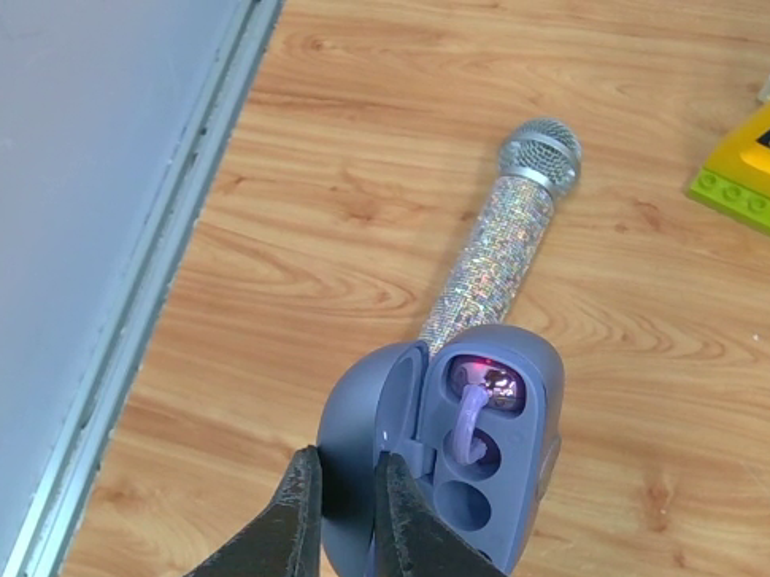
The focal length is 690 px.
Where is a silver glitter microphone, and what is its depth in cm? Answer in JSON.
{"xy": [540, 151], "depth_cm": 40.3}
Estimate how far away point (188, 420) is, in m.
0.428
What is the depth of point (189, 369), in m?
0.438
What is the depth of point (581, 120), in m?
0.459
